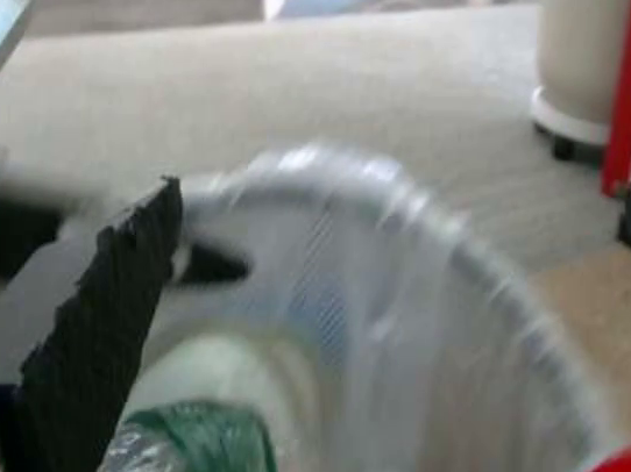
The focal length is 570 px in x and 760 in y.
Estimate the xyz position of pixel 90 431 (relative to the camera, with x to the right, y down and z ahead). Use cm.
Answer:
(-3.4, 2.3, 9.0)

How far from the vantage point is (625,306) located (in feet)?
2.953

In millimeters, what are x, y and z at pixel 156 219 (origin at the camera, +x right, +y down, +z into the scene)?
(-32, -3, 116)

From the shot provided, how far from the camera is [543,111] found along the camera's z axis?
1.512m

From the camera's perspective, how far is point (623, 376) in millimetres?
778

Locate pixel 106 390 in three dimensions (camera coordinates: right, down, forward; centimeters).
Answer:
(-3.4, 1.9, 9.5)

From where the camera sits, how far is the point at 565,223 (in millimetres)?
1125

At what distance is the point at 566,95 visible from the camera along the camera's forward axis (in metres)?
1.478

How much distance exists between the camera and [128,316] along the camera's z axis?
103 mm

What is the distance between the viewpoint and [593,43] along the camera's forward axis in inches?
54.88

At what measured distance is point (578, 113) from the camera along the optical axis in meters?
1.448

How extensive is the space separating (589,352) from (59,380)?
0.867m

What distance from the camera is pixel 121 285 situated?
10.1 centimetres
